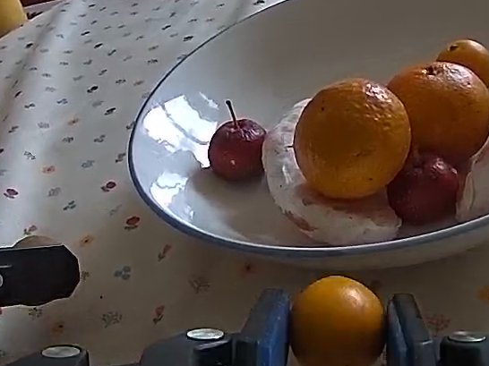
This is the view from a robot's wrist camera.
is a 0.077 m opening between the fingers too small for the orange at pixel [355, 134]? -> No.
To reach the orange at pixel [355, 134], which is stationary, would the white ceramic bowl at pixel [374, 25] move closer to the camera or farther from the camera? -> Closer.
The white ceramic bowl at pixel [374, 25] is the goal: which vertical direction on screen gets the orange at pixel [355, 134] there? -> Up.
